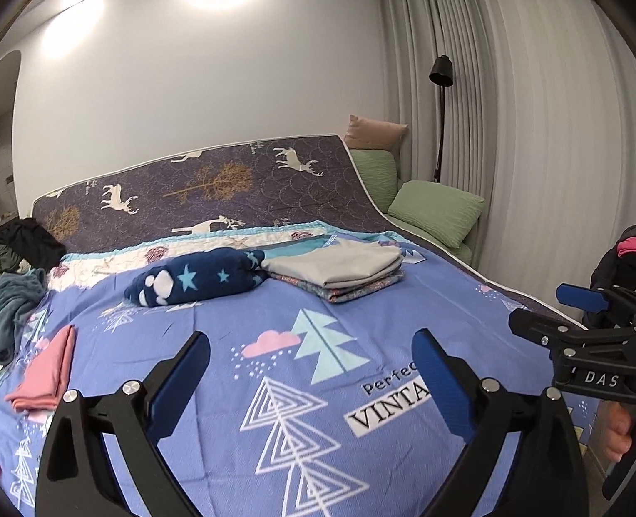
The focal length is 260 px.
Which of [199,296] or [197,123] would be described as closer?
[199,296]

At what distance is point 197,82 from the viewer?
107.5 centimetres

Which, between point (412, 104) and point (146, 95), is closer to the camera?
point (146, 95)

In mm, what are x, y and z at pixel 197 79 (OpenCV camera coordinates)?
(-676, -1016, 1067)

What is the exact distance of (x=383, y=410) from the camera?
25.4cm

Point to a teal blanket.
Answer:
(8, 307)

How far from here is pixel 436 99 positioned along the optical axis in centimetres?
119.7

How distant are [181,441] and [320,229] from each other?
3.109ft

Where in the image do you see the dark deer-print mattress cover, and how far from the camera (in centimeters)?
(216,191), 113.7 centimeters

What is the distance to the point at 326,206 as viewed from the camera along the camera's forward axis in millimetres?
1226

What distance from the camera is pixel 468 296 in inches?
20.94

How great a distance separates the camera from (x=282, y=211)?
3.750ft

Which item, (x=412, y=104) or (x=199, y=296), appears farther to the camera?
(x=412, y=104)

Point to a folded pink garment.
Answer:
(45,370)

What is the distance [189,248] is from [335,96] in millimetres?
1302

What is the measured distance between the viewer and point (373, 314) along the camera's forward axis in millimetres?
435

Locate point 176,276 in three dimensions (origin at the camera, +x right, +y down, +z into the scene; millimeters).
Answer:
(-321, 41, 520)

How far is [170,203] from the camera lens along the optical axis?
3.453ft

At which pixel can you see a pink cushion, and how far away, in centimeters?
(374, 132), 141.2 centimeters

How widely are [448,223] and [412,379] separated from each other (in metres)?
0.959

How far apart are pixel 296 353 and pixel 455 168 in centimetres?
133.9
